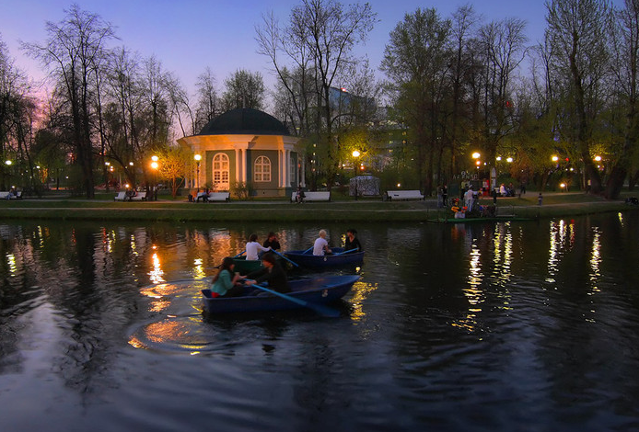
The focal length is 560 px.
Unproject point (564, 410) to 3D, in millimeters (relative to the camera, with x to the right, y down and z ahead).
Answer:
(3457, 2762, 8192)

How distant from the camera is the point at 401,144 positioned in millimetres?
49546

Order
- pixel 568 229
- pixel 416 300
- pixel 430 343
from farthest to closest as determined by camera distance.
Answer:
pixel 568 229 > pixel 416 300 > pixel 430 343

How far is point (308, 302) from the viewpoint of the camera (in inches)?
501

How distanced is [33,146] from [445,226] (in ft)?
179

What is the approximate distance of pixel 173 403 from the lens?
8.06 metres

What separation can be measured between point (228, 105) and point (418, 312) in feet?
206

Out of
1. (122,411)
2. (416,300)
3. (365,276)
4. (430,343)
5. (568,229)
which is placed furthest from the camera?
(568,229)

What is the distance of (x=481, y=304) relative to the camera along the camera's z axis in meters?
14.1

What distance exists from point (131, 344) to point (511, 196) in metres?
45.0

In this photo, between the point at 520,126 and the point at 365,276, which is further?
the point at 520,126

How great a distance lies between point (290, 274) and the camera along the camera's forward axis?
59.2ft

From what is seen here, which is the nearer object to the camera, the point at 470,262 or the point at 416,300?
the point at 416,300

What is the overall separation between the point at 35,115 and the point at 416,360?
64.5 meters

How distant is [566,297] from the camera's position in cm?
1498

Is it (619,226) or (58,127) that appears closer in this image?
(619,226)

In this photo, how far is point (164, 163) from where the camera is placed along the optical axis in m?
48.7

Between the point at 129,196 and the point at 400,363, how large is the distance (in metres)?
39.5

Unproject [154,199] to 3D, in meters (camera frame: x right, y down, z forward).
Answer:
(-13.67, -1.33, 44.97)

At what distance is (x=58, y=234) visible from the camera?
2956 centimetres

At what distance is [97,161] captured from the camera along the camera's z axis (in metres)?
63.0

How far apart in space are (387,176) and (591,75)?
58.6 ft

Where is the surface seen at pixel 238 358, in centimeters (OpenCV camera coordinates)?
(-148, 259, 996)
